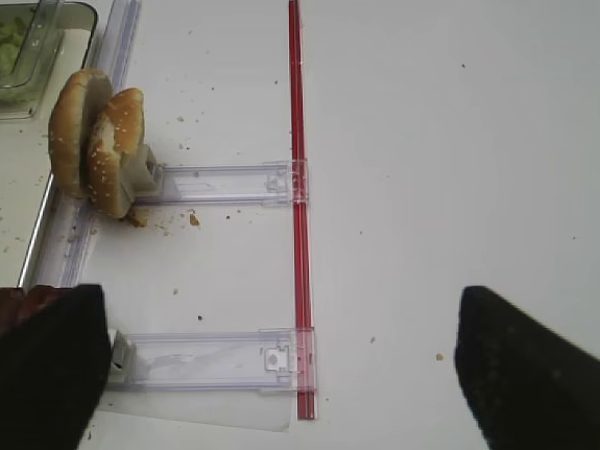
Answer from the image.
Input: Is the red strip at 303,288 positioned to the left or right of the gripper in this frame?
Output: Right
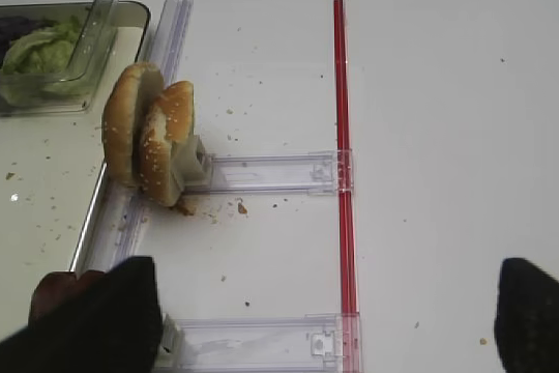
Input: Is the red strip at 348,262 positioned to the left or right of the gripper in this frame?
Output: Right
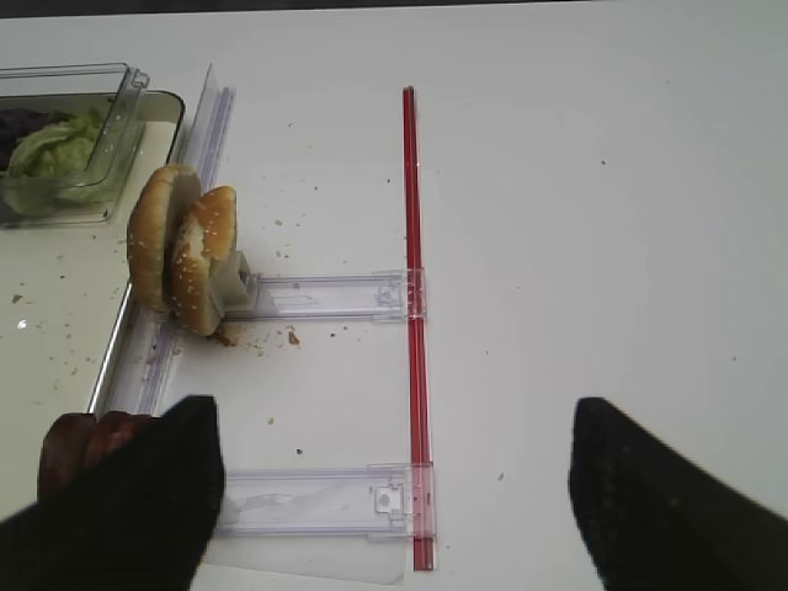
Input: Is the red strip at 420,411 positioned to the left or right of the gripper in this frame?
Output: Right
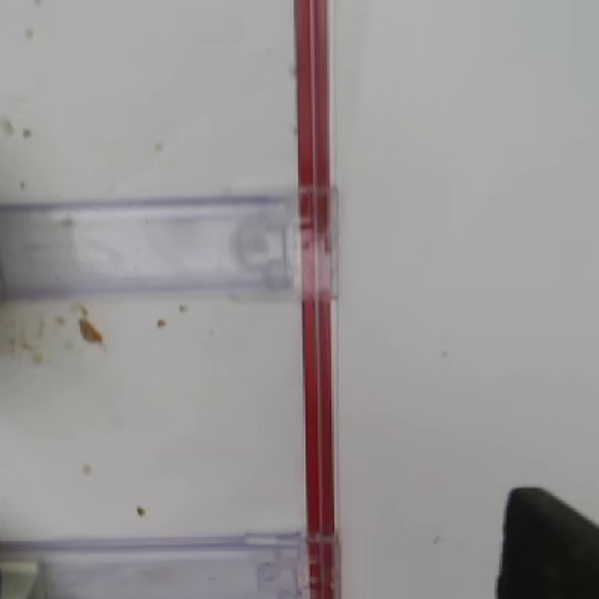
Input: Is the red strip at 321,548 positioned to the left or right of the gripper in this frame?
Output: Right
